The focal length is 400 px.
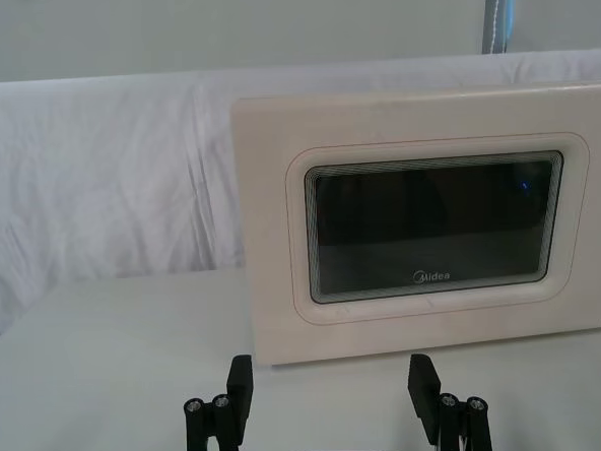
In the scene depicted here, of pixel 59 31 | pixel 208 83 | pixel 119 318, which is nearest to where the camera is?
pixel 119 318

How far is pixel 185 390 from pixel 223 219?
13.74 inches

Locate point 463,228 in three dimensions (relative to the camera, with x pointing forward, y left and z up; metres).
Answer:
(0.360, -0.147, -0.002)

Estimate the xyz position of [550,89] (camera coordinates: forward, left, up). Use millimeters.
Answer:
(324, -205, 111)

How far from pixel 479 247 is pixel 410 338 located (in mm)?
109

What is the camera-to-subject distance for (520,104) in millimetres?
323

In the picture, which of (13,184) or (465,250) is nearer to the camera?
(465,250)

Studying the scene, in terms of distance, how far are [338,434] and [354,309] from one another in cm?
10.6

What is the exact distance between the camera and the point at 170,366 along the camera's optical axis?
0.423 metres

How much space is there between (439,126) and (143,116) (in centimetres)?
48.4

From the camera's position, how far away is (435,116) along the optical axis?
31.9cm

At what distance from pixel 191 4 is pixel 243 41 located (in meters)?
0.121

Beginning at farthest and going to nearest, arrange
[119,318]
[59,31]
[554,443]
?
[59,31], [119,318], [554,443]

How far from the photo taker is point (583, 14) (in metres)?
0.883

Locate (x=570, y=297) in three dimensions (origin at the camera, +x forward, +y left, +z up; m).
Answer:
(0.387, -0.266, -0.071)

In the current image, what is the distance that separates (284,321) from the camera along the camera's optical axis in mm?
366

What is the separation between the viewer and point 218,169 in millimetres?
666

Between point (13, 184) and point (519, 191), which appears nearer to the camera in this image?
point (519, 191)

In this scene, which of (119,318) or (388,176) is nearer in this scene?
(388,176)

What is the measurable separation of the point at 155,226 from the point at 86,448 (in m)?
0.406

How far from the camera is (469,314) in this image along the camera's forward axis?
38.3 centimetres

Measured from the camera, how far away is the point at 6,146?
2.070 ft

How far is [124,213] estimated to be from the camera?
26.60 inches
